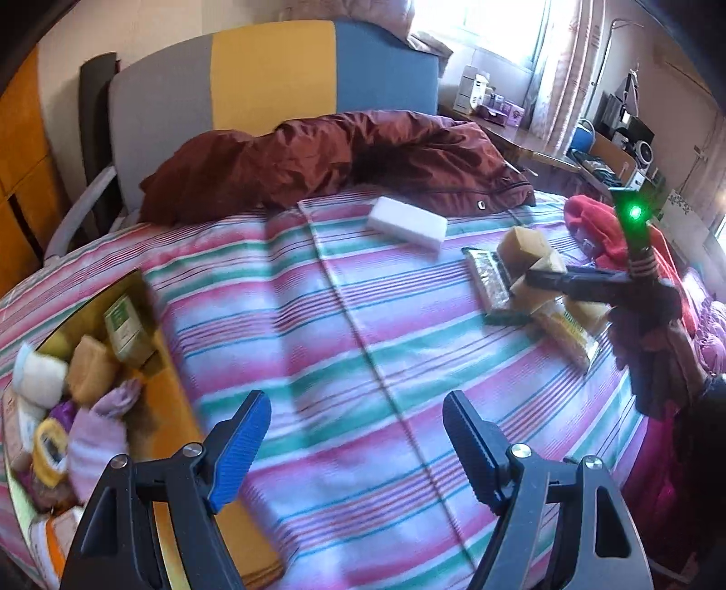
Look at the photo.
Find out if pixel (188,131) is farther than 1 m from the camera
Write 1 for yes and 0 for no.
0
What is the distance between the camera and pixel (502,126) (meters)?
0.892 m
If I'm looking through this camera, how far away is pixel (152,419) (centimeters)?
17.6 cm
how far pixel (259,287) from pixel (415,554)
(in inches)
10.7 in
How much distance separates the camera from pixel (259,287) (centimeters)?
26.9 cm
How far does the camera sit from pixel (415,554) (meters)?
0.137 m
